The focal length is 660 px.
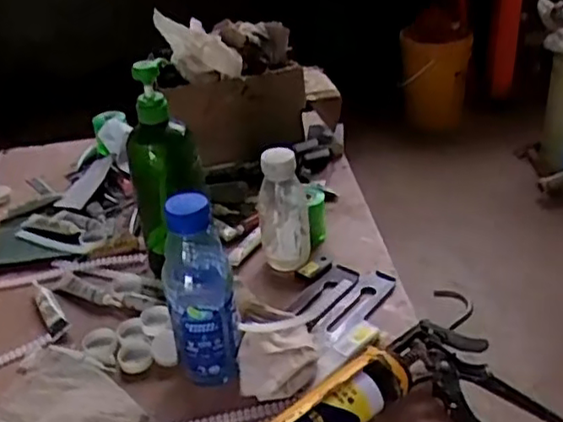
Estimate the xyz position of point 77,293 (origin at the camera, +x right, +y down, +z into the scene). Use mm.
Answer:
(-242, 98, 781)

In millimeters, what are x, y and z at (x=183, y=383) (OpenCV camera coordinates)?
(-98, 172, 656)

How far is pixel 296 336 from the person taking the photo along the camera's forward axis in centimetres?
67.9

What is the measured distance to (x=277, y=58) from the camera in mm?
1058

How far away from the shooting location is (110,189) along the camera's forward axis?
98.8cm

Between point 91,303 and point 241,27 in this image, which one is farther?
point 241,27

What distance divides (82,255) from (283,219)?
0.27 meters

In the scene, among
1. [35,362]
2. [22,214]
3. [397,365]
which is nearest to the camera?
[397,365]

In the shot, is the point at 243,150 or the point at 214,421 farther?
the point at 243,150

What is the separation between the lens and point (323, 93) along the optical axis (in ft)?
3.80

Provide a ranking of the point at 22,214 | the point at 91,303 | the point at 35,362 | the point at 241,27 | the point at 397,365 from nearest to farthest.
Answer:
the point at 397,365 < the point at 35,362 < the point at 91,303 < the point at 22,214 < the point at 241,27

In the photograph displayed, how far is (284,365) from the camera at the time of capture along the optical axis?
626mm

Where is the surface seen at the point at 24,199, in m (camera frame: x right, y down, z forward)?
(-0.383, -0.017, 0.980)

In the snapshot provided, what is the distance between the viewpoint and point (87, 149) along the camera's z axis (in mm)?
1096

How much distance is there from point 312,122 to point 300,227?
1.639 ft

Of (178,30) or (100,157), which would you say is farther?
(100,157)

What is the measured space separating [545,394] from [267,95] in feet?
3.83

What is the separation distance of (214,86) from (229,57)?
58mm

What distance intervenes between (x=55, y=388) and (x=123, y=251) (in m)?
0.24

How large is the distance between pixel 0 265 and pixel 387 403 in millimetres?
512

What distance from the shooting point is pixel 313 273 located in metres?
0.81

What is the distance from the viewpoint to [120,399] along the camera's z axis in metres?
0.60

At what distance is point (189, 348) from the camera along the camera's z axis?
0.62m
